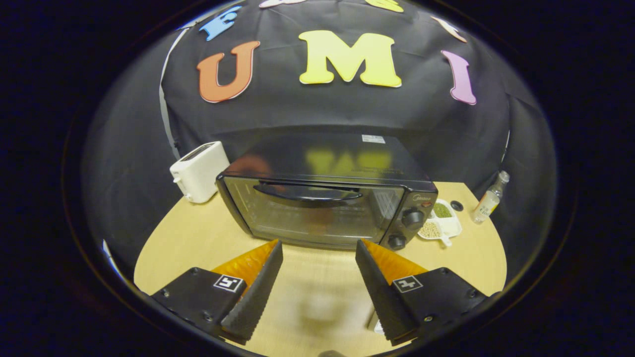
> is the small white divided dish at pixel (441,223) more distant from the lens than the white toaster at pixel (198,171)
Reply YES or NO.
NO
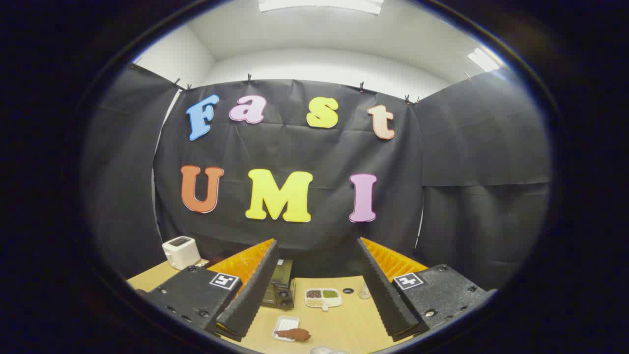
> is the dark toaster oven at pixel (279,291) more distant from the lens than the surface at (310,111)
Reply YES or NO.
NO
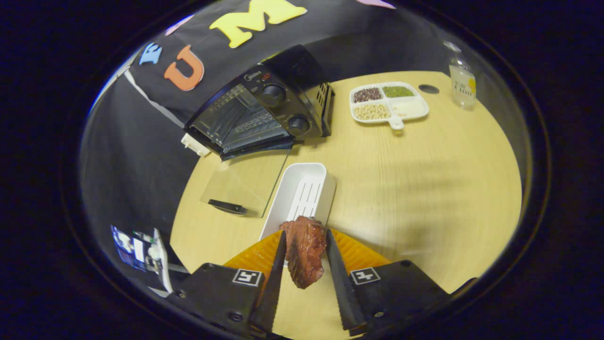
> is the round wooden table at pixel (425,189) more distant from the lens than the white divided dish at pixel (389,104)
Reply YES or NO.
NO
